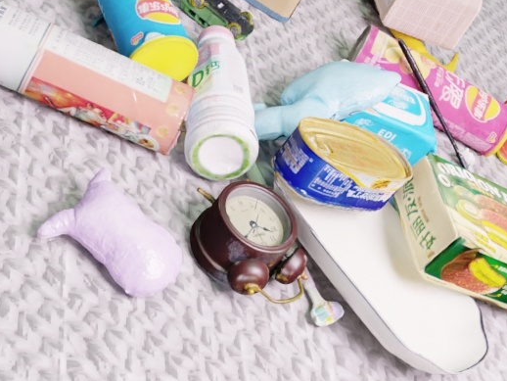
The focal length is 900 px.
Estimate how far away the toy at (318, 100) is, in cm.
92.5
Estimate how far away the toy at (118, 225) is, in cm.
70.4
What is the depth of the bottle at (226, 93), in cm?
88.8
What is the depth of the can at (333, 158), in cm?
83.9
